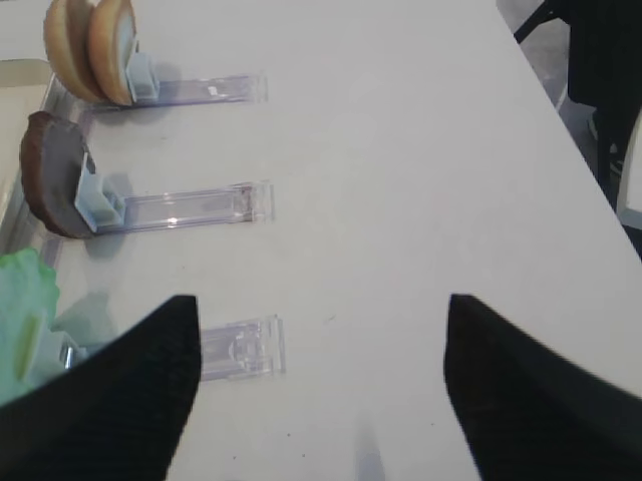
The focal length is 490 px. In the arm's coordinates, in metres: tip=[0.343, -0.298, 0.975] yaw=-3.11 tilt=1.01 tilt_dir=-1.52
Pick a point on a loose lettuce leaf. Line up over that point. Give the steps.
Loose lettuce leaf: pixel (25, 300)
Going straight down, the gripper lands at: (331, 474)
Offset right in the picture ≈ -0.174 m
Offset up in the picture ≈ 0.080 m
Picture right, in the arm's axes = (cos(yaw), sin(yaw)) = (cos(-3.11), sin(-3.11)) = (-1.000, -0.032)
Picture up, in the arm's axes = (-sin(yaw), cos(yaw)) = (0.032, -1.000)
Move = offset right · picture right + offset up · picture up = -0.174 · (-1.000, -0.032) + 0.080 · (0.032, -1.000) = (0.177, -0.074) m
Target = tip + move = (0.343, -0.298) + (0.177, -0.074) = (0.520, -0.372) m
Distance to move = √(0.177² + (-0.074)²) = 0.192 m
Lined up already (within 0.02 m)? 0.192 ≥ 0.02, so no
